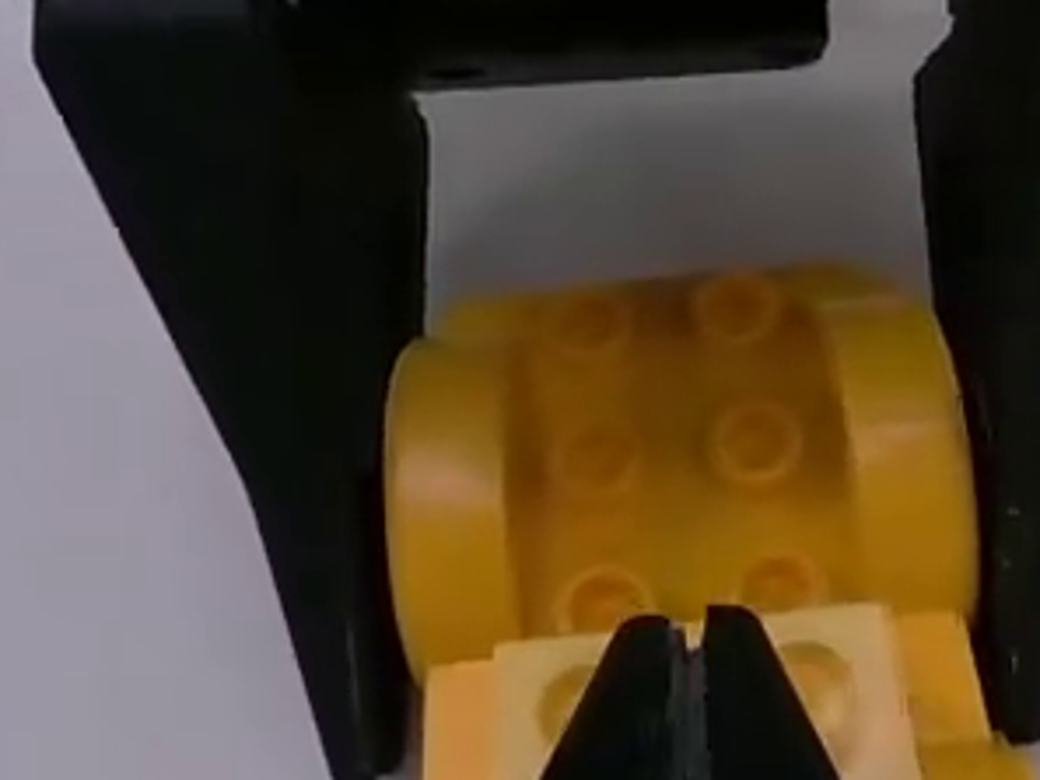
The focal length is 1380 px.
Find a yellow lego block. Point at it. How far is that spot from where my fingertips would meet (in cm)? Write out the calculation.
Where the fingertips would meet: pixel (693, 690), depth ≈ 9.5 cm
Yellow lego block: pixel (674, 449), depth ≈ 13.5 cm
Ahead = object depth - fingertip depth = 13.5 - 9.5 = 4.0 cm
Right of the fingertips ≈ -0.2 cm
Down from the fingertips ≈ -0.9 cm
Distance = sqrt(ahead^2 + right^2 + down^2) = sqrt(4.0^2 + (-0.2)^2 + (-0.9)^2) = 4.1 cm
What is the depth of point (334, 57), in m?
0.131
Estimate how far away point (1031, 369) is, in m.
0.121
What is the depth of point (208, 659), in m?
0.152
